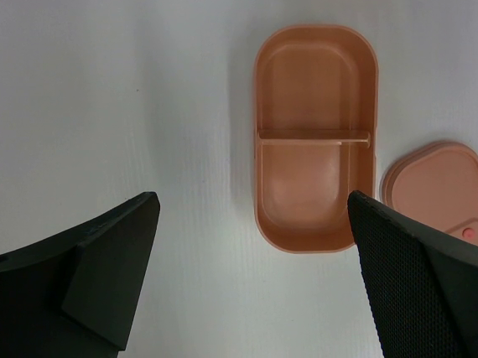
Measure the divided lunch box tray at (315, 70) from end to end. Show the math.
Physical size ≈ 19.3 cm
Opposite edges: (315, 26), (315, 251)
Size in pixels = 251 − 26 = 225 px
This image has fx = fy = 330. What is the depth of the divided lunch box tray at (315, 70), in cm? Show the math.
Distance from the camera = focal length × physical size / size in pixels = 330 × 19.3 / 225 = 28.3 cm
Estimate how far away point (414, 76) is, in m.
0.308
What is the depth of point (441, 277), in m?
0.074
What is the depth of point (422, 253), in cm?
8.3
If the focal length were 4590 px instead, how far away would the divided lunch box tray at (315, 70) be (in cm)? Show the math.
Distance from the camera = focal length × physical size / size in pixels = 4590 × 19.3 / 225 = 393.7 cm
